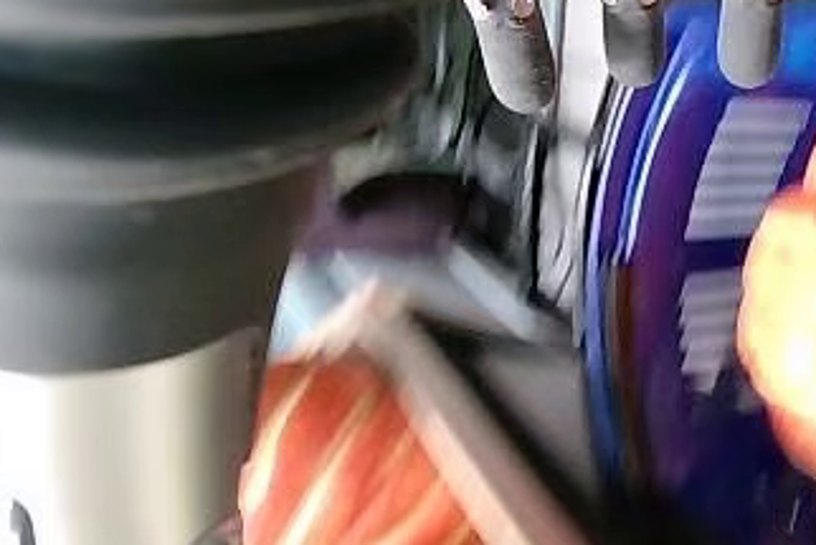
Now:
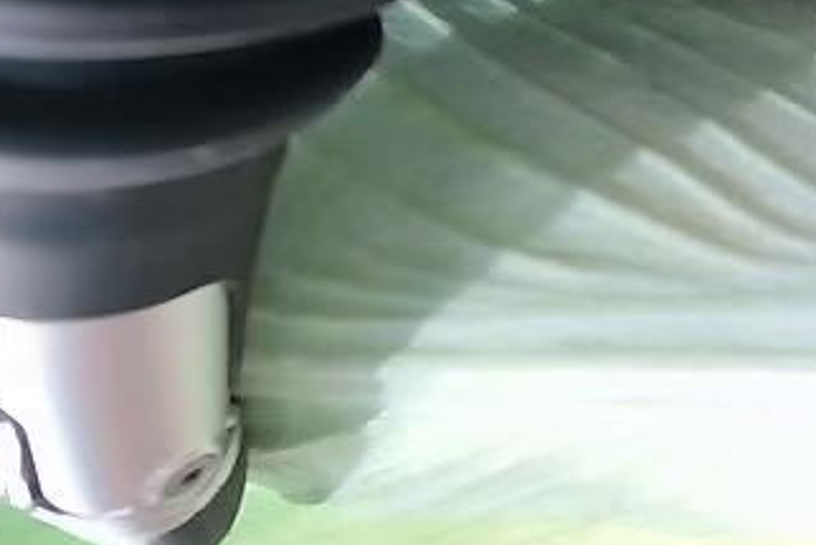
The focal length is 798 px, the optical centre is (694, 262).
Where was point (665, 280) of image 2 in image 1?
out of view
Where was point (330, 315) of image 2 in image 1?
out of view
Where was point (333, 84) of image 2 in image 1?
on the gripper
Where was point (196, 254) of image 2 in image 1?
on the gripper
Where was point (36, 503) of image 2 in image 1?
on the gripper
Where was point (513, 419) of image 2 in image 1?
out of view
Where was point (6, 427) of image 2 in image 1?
on the gripper
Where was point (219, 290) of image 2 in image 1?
on the gripper
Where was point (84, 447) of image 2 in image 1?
on the gripper
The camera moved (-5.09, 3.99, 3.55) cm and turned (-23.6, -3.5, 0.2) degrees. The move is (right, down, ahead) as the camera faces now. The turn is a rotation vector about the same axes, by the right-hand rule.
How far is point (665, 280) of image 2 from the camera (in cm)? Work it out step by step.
Same point in image 1: out of view, so can't triangulate
Depth ~ 9.0 cm
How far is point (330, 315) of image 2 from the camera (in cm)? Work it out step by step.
Same point in image 1: out of view, so can't triangulate
Depth ~ 8.7 cm
